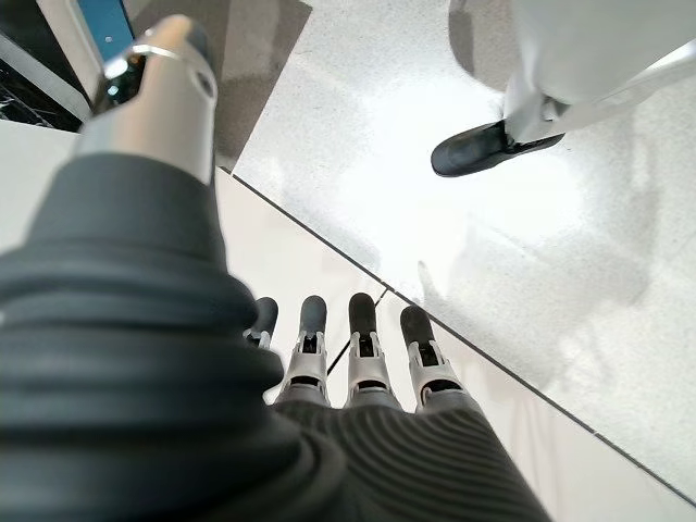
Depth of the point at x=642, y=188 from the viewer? Around 506 millimeters.
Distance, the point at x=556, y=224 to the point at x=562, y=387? Somewhere around 247 millimeters.
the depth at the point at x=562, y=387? 531 millimeters.
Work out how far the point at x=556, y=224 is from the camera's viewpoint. The point at x=556, y=224 sits about 538 millimeters away.
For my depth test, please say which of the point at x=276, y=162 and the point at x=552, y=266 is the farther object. Farther: the point at x=276, y=162
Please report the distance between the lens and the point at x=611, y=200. Around 517 millimeters.
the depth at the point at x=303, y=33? Maybe 666 millimeters.
